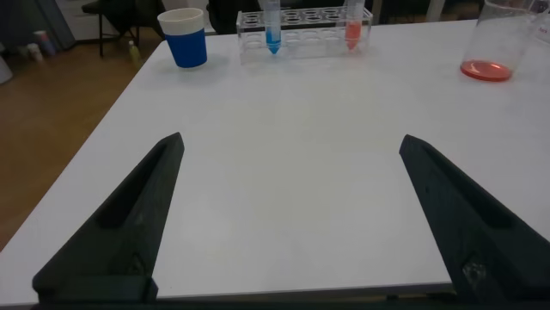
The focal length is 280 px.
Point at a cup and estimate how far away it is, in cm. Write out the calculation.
Location: (182, 21)
Edge pixels: (166, 39), (204, 36)
Apparent size = sqrt((204 - 166)^2 + (39 - 36)^2) = 38 px
Real size: about 6.5 cm
Depth = focal length * real size / apparent size = 280 * 6.5 / 38 = 47.9 cm
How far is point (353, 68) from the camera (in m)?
0.48
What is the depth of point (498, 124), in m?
0.35
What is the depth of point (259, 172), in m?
0.31
